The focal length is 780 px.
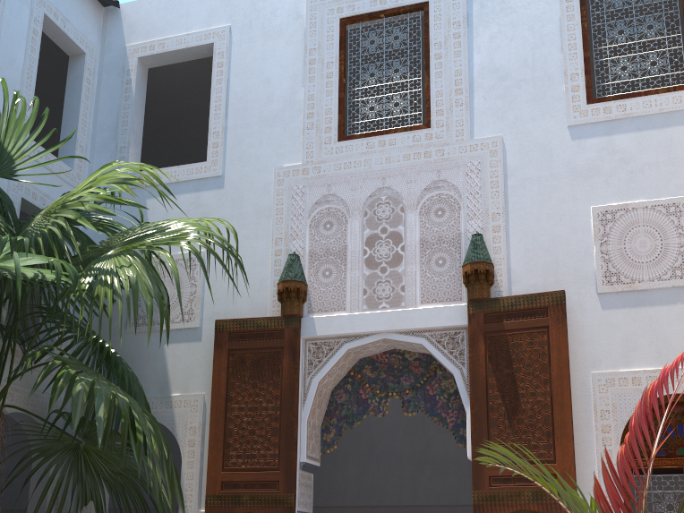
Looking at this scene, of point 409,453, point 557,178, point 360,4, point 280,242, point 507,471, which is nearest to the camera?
point 507,471

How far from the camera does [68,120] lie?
6112mm

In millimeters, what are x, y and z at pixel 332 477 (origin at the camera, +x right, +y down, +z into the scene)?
(-94, 2156, 7476)

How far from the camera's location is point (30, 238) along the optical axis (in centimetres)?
413

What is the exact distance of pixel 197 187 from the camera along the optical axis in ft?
18.8

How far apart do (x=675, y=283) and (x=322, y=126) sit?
254 centimetres

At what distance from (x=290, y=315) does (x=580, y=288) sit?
1801 millimetres

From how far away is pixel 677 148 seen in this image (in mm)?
4727

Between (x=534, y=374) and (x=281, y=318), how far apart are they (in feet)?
5.40

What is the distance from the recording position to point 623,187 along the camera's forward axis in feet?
15.6

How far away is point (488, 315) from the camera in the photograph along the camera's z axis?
463 centimetres

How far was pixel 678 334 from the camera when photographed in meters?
4.33

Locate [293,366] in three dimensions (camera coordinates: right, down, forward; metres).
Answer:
(-0.31, 0.69, 4.91)

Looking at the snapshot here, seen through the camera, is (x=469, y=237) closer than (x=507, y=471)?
No

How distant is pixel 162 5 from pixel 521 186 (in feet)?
10.7

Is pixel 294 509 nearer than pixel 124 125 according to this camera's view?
Yes

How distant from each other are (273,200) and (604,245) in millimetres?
2211

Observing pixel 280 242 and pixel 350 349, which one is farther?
pixel 280 242

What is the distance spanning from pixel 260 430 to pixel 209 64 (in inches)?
149

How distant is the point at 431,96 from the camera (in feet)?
17.6

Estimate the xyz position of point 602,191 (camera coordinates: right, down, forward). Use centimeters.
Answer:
(157, -39, 477)

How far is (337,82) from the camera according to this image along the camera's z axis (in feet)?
18.5

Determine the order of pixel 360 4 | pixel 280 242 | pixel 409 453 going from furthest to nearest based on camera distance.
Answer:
pixel 409 453 → pixel 360 4 → pixel 280 242
